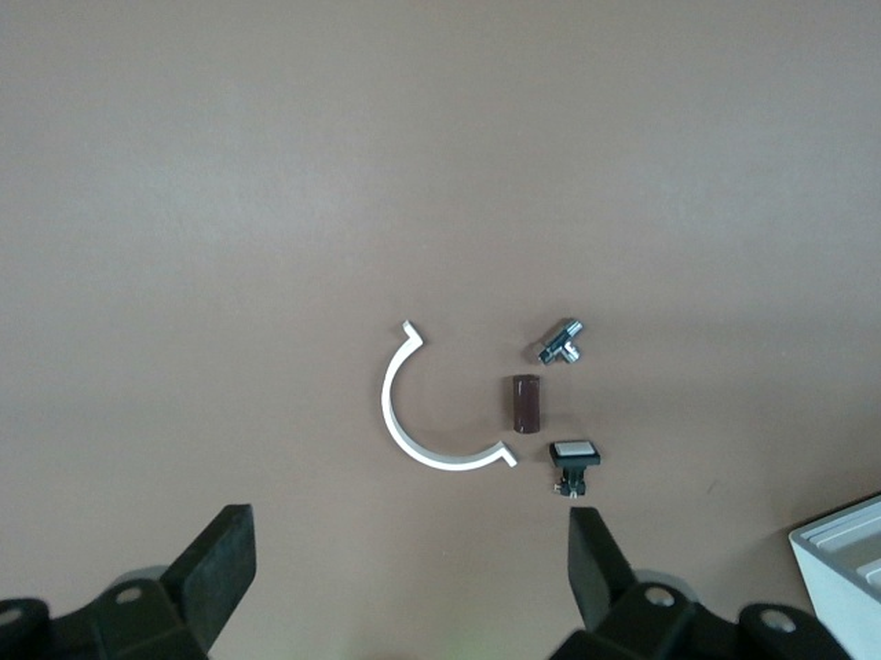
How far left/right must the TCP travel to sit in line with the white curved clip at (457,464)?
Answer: 2.4 centimetres right
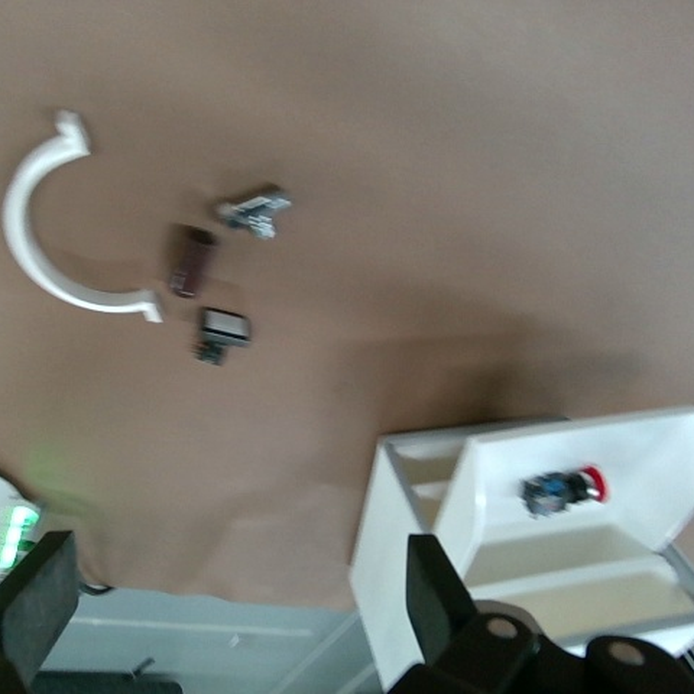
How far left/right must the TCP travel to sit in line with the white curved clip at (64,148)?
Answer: 15.6 centimetres left
